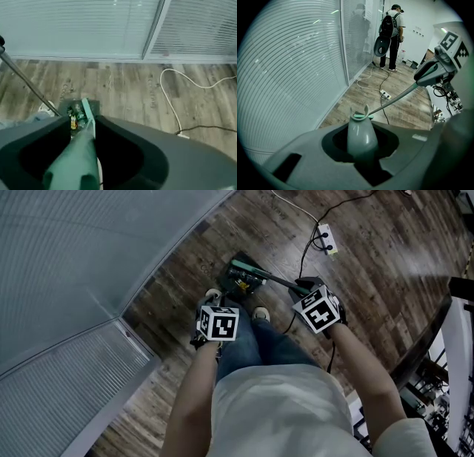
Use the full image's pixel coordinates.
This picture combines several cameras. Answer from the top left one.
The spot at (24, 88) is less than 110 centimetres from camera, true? Yes.
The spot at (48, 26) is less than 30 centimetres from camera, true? No.
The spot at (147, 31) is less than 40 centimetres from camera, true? No.
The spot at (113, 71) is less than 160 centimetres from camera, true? Yes.
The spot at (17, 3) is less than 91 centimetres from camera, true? Yes.
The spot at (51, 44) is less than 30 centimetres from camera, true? No.
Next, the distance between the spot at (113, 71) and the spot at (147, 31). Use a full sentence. The 3D distance between the spot at (113, 71) and the spot at (147, 31) comes to 36.0 centimetres.
